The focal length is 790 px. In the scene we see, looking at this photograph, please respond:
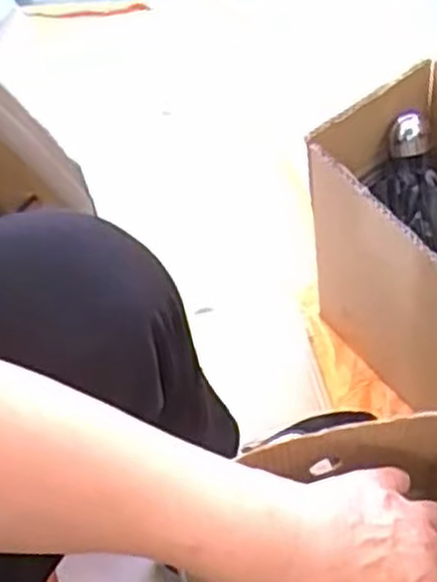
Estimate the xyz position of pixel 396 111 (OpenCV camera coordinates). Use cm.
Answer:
(15.4, -15.1, 70.1)

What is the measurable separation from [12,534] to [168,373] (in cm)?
11.5

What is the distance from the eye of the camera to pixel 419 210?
0.722 metres

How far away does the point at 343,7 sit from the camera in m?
1.315

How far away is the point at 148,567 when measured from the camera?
72.2 cm

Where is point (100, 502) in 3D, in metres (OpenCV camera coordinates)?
(-0.045, 0.081, 0.302)

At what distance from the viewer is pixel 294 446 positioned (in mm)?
406

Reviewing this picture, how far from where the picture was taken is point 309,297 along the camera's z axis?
2.913ft

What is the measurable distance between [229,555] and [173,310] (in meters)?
0.133

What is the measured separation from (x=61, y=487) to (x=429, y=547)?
0.181 m

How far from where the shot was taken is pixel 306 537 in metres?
0.324

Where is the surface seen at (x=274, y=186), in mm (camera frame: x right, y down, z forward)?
(93, -163, 1318)

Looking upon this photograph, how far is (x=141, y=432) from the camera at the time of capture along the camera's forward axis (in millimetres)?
331

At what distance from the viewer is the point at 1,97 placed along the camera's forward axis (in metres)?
0.582

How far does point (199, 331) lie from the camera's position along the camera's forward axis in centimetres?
89.1
